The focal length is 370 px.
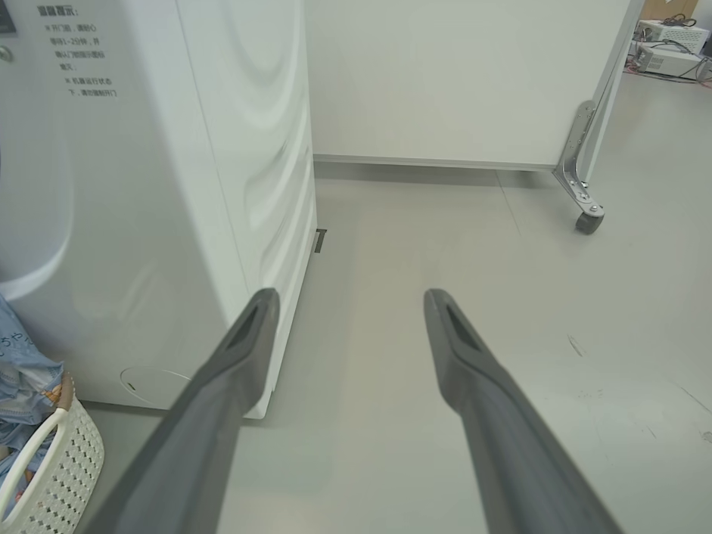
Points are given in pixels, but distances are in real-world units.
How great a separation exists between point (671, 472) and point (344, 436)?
1.310 feet

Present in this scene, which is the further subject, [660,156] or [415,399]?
[660,156]

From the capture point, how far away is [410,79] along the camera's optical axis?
81.7cm

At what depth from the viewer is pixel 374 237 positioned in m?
0.812

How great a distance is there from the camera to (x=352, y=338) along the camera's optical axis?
0.590m

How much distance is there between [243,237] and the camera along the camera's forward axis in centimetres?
34.9

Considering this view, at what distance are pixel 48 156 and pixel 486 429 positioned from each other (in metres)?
0.307

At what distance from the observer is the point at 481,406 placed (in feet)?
0.241

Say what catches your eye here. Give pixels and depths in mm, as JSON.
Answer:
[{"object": "caster", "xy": [586, 221], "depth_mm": 818}]

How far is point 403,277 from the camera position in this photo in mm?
710

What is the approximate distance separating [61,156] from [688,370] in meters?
0.789

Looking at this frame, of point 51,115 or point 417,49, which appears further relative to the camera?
point 417,49

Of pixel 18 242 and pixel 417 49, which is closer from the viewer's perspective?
pixel 18 242

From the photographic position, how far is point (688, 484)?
42.4cm

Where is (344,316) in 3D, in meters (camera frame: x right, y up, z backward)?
(-0.023, -0.084, -0.627)

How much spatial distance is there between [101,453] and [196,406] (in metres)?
0.479

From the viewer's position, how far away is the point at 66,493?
0.331 m

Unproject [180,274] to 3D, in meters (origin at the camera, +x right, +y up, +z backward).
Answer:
(-0.139, -0.006, -0.282)
